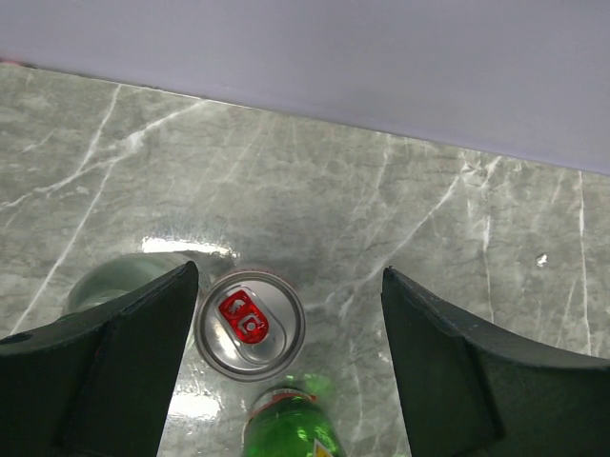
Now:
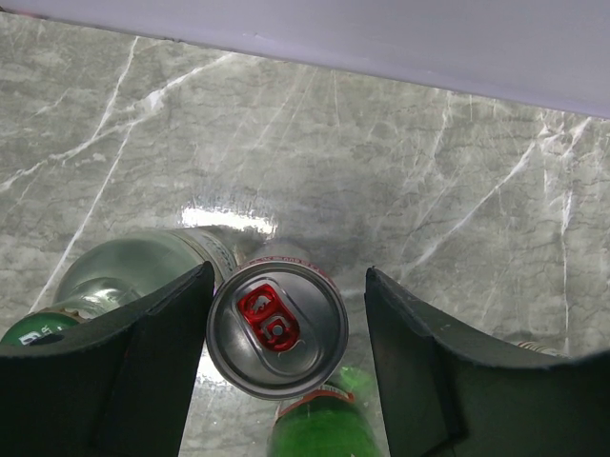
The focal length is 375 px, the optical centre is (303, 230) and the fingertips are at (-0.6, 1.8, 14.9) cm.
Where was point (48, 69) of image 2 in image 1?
[35, 112]
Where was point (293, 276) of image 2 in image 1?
[264, 284]
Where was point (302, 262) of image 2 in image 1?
[272, 274]
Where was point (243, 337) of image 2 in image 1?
[223, 333]
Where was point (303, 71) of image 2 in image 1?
[266, 117]
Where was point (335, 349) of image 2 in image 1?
[299, 342]
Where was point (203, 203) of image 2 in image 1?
[179, 230]
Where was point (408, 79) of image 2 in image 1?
[355, 124]
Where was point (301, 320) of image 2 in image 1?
[270, 318]
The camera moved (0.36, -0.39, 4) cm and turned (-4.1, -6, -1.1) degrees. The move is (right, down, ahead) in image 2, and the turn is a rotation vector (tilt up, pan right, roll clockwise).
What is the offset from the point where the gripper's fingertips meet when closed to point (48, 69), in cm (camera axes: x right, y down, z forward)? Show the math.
Match in image 1: (35, 112)
Lens distortion: small
Corrected for the turn = (35, 112) rotated by (4.1, 6, 1.1) degrees = (87, 86)
Parallax in x = 87 - 48 = 39 px
Pixels from centre = 87 - 303 = -216 px
Depth = (focal length · move right - pixels from centre · move ahead) / parallax = (375 · 0.36 - (-216) · 4) / 39 = (135 - (-864)) / 39 = 999 / 39 = 25.6 cm
Right of the camera ≈ -17.7 cm
Down from the camera ≈ -11.2 cm
From the fingertips = (right, down, depth) - fingertips = (-17.7, -11.2, 25.6) - (-0.6, 1.8, 14.9) = (-17.1, -13.0, 10.7) cm
If I closed now, would that point be between the fingertips? no
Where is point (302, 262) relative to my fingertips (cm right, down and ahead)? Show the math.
Match in image 1: (272, 274)
Lens distortion: small
Corrected for the turn = (272, 274) rotated by (4.1, 6, 1.1) degrees = (311, 247)
Parallax in y = 247 - 262 = -15 px
Pixels from centre = 247 - 230 = 17 px
Depth = (focal length · move down - pixels from centre · move ahead) / parallax = (375 · (-0.39) - 17 · 4) / (-15) = (-146.25 - 68) / (-15) = -214.25 / (-15) = 14.3 cm
Right of the camera = (x - centre x) · depth / focal length = (302 - 303) · 14.3 / 375 = 0.0 cm
Down from the camera = (y - centre y) · depth / focal length = (262 - 230) · 14.3 / 375 = 1.2 cm
From the fingertips = (right, down, depth) - fingertips = (0.0, 1.2, 14.3) - (-0.6, 1.8, 14.9) = (0.6, -0.6, -0.6) cm
If I closed now, would that point be between the fingertips? yes
